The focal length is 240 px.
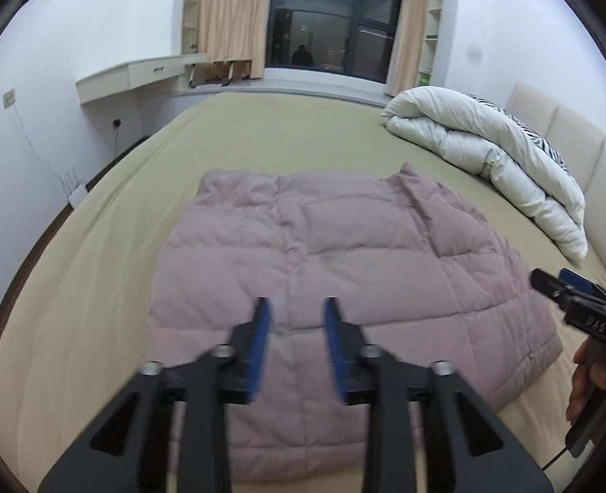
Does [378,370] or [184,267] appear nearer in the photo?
[378,370]

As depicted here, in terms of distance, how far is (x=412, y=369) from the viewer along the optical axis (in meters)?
0.067

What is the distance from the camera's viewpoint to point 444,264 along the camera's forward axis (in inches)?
7.50

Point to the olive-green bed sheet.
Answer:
[265, 125]

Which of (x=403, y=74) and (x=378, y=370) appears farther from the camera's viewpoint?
(x=403, y=74)

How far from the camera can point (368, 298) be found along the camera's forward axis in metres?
0.159

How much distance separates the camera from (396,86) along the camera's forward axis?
203.9 cm

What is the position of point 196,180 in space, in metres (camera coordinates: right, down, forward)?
(-0.155, -0.097, 0.318)

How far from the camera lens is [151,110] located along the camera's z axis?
141.8 cm

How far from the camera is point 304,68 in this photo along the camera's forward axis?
201.8cm

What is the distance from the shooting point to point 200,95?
4.610 ft

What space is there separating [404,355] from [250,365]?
10.6cm

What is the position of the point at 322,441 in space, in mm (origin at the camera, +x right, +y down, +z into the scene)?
(11, 104, 97)

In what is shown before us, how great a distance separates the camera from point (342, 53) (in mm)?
1947

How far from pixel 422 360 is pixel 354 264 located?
0.089 metres

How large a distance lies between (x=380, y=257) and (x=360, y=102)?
1.701 metres

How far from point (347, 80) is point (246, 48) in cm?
106.2

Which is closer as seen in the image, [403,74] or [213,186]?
[213,186]
